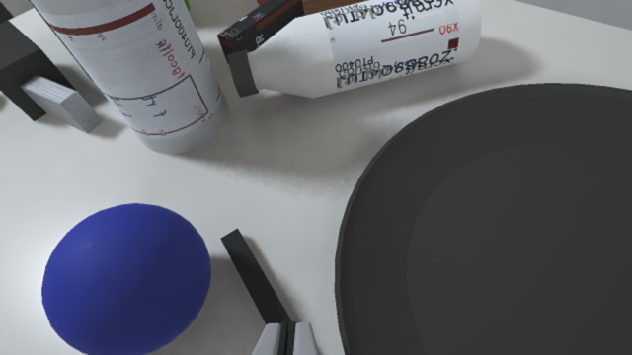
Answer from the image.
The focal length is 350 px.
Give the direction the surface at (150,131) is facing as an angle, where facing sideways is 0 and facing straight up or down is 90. 0 degrees
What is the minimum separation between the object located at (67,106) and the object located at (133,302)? 12.9 cm
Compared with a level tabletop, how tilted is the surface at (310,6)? 90 degrees
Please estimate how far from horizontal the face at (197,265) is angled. 78 degrees
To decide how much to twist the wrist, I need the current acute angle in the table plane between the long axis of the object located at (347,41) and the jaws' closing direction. 11 degrees
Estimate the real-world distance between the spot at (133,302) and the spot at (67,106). 19.1 cm
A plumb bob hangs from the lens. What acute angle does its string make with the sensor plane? 54 degrees
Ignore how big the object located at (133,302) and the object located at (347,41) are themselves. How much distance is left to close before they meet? 10.1 cm
